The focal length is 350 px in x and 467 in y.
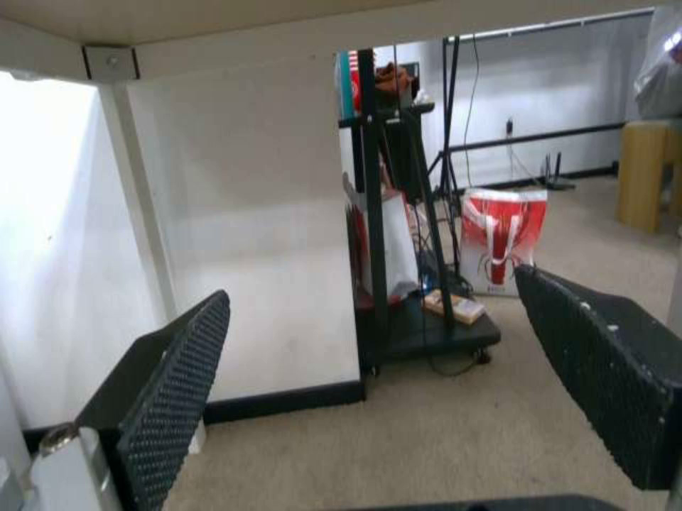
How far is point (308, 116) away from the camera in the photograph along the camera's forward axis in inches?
30.65

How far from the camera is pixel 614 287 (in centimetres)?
134.3

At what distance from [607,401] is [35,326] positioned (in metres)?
1.145

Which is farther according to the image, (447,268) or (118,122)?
(447,268)

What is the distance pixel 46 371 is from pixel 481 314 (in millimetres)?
1225

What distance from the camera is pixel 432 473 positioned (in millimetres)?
738

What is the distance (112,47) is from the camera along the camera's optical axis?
59.8cm

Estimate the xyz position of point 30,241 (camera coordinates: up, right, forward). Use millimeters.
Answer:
(40, -747, 802)

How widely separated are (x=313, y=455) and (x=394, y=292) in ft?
1.574

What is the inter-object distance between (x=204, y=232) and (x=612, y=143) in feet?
11.408

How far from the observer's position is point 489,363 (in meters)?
1.031

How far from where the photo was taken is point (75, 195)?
2.578ft

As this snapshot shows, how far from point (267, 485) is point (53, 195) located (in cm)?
70.0

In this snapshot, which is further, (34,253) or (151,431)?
(34,253)

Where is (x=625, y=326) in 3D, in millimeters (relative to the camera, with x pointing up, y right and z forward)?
(-11, 63, 79)

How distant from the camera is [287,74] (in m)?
0.755

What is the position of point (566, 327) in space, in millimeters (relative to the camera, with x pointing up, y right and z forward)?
(-13, 59, 92)

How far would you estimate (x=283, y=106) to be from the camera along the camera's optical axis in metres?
0.769

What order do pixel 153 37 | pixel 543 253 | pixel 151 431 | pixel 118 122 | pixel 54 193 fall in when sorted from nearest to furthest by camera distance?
pixel 151 431 → pixel 153 37 → pixel 118 122 → pixel 54 193 → pixel 543 253

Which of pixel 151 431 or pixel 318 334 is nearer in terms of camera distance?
pixel 151 431

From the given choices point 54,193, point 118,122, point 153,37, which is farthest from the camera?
point 54,193

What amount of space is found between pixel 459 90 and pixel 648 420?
121.00 inches

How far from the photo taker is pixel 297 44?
62.5 centimetres
